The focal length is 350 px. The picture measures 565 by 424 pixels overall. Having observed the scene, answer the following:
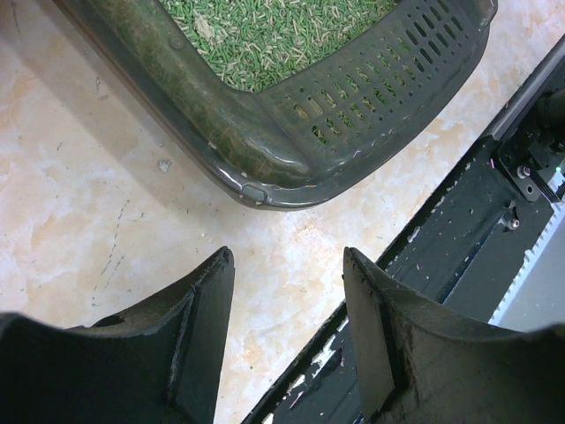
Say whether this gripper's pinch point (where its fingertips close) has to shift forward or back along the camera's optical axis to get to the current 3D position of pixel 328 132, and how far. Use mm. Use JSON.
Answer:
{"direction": "forward", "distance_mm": 42}

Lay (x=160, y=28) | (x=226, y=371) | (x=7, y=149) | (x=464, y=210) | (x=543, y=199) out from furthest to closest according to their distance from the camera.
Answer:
(x=543, y=199), (x=464, y=210), (x=226, y=371), (x=7, y=149), (x=160, y=28)

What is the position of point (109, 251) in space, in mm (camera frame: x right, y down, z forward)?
(-111, 24, 214)

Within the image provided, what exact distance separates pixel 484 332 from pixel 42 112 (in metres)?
0.248

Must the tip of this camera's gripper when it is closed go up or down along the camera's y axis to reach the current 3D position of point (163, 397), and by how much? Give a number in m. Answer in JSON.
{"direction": "down", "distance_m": 0.017}

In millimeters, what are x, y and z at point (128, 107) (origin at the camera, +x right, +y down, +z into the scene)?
(-104, -69, 225)

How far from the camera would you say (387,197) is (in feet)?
0.963

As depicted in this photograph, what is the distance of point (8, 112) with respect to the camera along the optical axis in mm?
200

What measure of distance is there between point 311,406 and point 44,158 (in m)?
0.245

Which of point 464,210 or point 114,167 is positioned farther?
point 464,210

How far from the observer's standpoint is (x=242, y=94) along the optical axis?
16.5cm

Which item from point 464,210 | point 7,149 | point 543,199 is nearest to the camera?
point 7,149

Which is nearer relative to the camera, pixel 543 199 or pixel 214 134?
pixel 214 134

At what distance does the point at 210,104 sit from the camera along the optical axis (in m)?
0.162

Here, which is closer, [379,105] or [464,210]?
[379,105]

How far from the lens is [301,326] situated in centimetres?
25.7

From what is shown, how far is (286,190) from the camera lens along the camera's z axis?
0.187m

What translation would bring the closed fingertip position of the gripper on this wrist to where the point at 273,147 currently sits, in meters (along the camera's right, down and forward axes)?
(-0.008, -0.052, 0.022)

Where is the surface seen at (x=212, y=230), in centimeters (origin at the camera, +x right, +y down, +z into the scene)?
(-5.2, 1.2, 23.8)

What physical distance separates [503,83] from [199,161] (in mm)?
345

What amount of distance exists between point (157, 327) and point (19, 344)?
1.37 inches

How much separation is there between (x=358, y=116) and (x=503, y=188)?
22.6 centimetres

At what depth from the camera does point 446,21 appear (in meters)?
0.231

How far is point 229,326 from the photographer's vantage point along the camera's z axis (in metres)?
0.238

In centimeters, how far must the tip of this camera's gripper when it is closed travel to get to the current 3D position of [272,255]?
10.5

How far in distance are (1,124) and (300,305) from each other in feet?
0.727

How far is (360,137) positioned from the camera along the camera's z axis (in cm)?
19.8
